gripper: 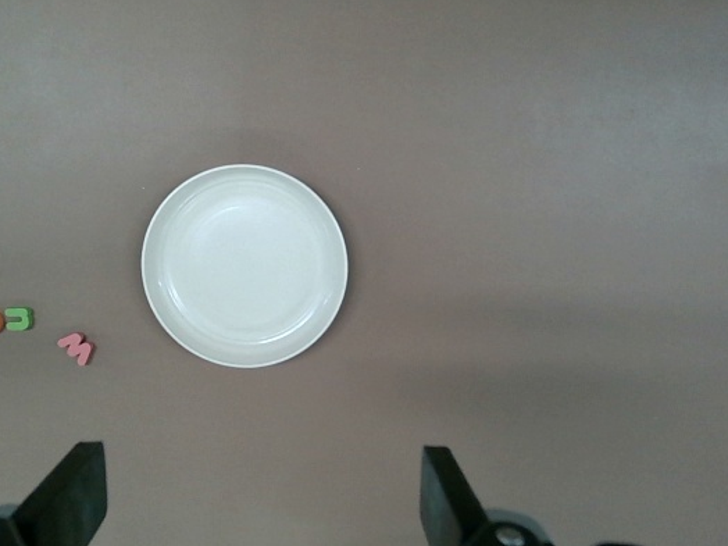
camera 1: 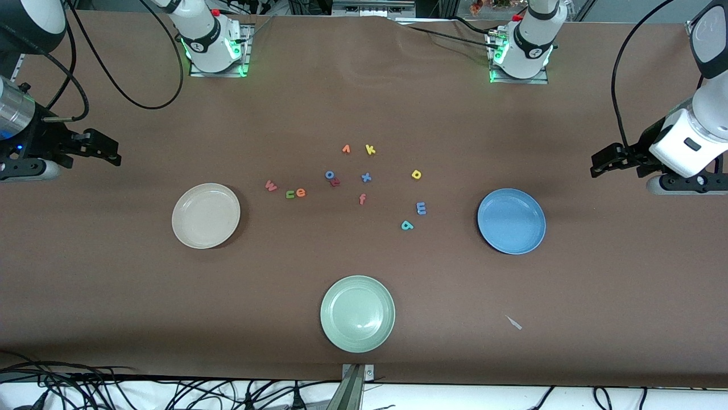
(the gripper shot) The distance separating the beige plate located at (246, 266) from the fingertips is 37.7 centimeters.
